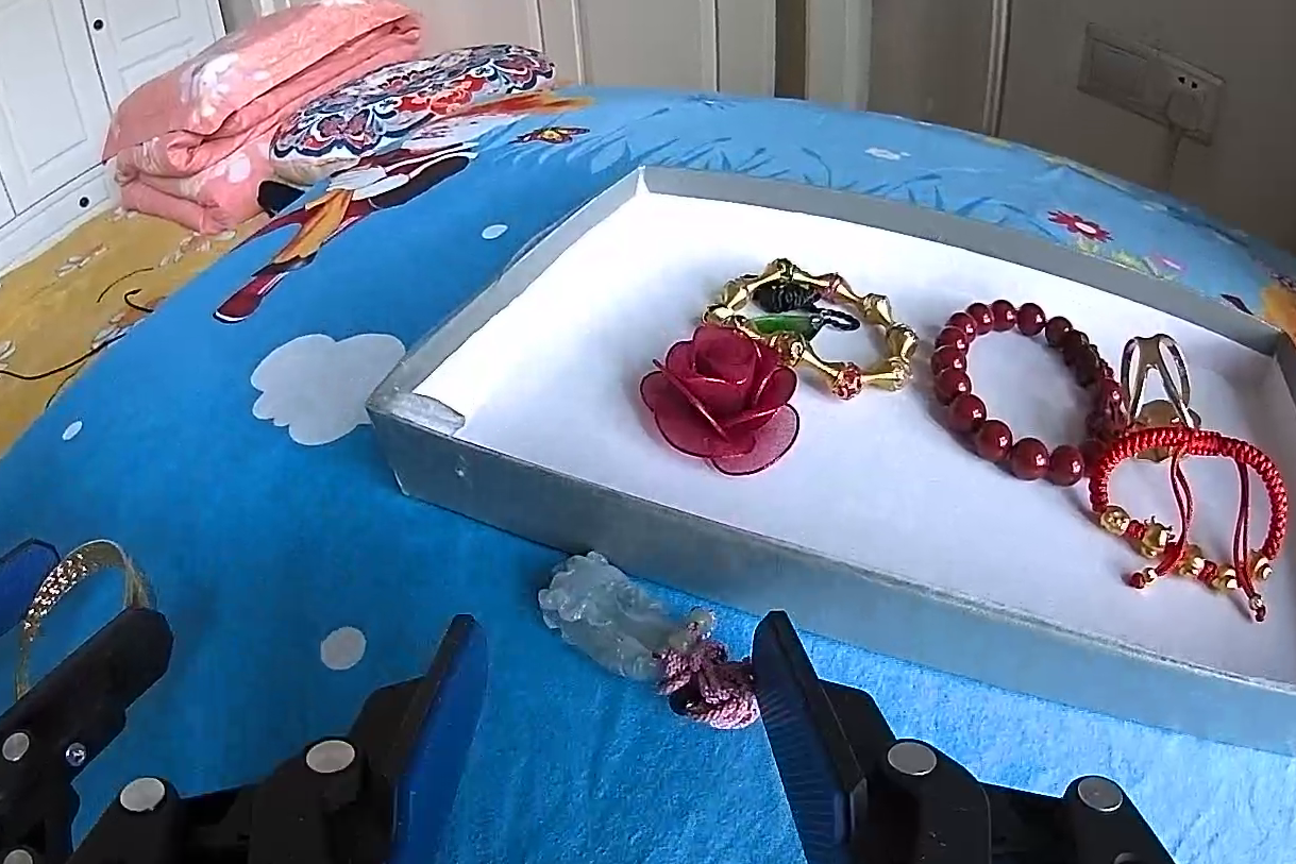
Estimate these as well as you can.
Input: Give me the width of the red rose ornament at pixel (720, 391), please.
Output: 1.6 in or so.
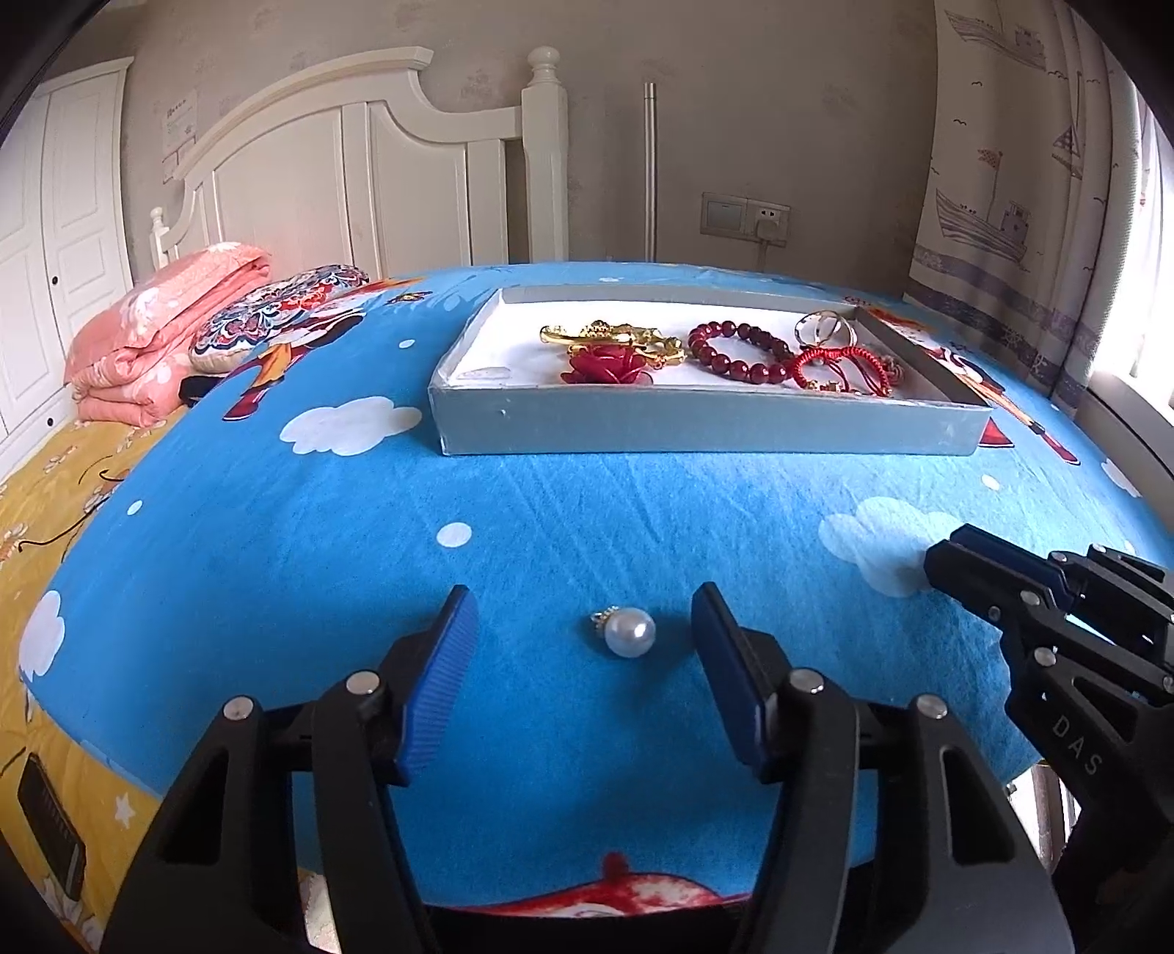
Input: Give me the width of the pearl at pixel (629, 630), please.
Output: 0.5 in or so.
